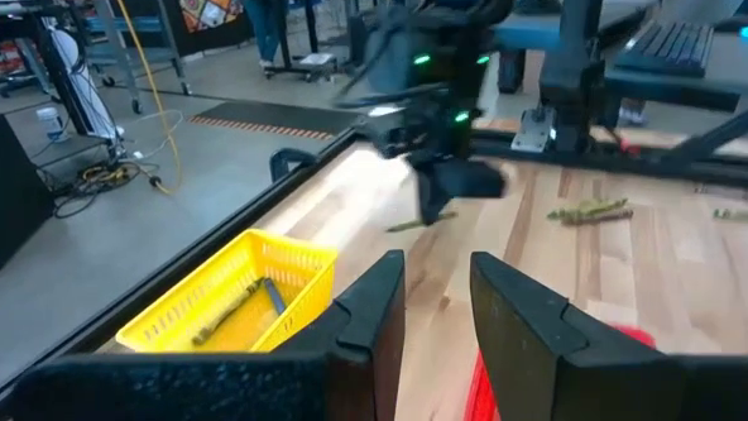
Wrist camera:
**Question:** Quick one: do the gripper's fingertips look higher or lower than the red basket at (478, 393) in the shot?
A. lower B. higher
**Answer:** B

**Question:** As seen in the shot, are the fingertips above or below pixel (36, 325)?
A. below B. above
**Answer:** B

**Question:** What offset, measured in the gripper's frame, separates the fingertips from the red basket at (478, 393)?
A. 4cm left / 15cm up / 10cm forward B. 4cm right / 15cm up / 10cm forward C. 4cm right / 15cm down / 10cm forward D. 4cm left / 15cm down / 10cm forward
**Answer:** C

